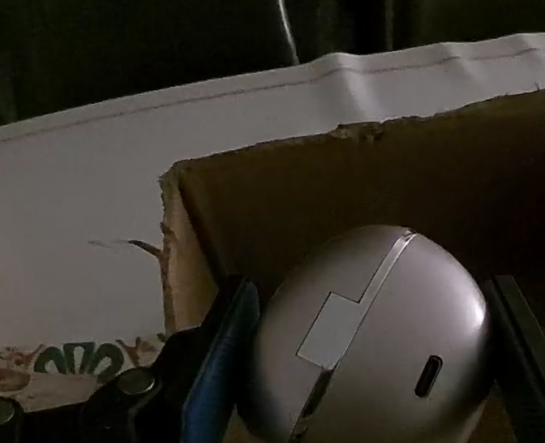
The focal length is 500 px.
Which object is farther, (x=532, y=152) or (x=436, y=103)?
(x=436, y=103)

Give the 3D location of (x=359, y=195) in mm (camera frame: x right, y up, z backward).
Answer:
(40, 12, -224)

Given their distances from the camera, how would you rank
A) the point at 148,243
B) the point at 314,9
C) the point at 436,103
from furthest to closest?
1. the point at 314,9
2. the point at 436,103
3. the point at 148,243

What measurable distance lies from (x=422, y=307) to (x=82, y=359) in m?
0.293

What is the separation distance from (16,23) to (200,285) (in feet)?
4.969

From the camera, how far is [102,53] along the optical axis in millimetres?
546

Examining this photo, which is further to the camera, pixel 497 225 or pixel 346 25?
pixel 346 25

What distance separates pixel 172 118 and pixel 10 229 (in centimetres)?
19.4

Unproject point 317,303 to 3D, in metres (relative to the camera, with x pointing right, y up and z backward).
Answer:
(0.008, -0.016, -0.096)

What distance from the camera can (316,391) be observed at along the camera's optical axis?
89 millimetres

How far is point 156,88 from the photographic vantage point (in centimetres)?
56.3

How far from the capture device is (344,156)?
20.7cm

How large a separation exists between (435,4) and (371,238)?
0.649 metres

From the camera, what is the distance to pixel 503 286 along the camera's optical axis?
0.101 meters

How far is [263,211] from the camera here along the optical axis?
22.3 cm

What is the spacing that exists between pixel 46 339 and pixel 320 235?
0.231m

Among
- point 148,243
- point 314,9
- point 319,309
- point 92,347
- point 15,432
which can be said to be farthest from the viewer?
point 314,9

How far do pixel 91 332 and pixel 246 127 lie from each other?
0.756 feet

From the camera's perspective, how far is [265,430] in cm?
9.2

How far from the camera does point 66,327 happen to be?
0.342 meters

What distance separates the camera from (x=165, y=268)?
0.168m

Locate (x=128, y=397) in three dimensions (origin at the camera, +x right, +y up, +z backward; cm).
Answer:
(-2.5, -3.0, -7.9)

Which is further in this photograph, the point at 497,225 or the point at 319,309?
the point at 497,225
